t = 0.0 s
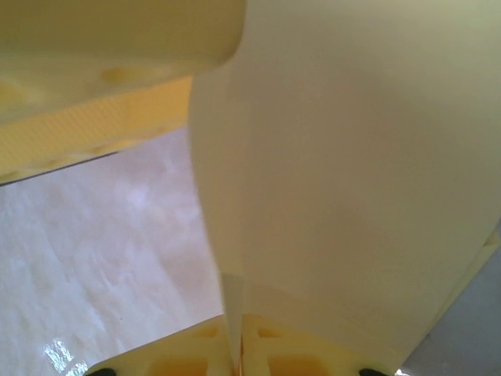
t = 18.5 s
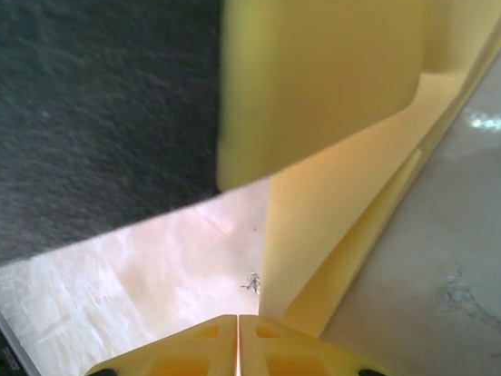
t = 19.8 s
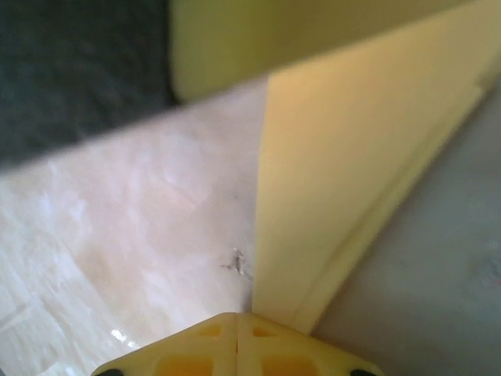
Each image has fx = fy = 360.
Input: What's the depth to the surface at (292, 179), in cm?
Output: 7.3 cm
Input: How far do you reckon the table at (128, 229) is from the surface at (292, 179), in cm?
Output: 6.3 cm
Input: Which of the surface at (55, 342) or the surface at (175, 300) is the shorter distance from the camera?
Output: the surface at (175, 300)
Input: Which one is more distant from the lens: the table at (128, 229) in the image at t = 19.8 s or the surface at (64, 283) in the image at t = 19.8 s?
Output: the surface at (64, 283) in the image at t = 19.8 s
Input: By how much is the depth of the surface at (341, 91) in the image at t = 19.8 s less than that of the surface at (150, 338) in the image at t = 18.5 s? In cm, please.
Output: 9.0 cm
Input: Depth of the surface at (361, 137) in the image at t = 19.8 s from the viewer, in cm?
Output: 6.4 cm
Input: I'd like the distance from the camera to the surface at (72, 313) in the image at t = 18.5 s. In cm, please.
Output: 21.6 cm
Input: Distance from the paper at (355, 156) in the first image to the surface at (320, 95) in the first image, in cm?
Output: 2.1 cm
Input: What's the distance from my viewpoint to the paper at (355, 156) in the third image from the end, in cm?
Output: 10.3 cm
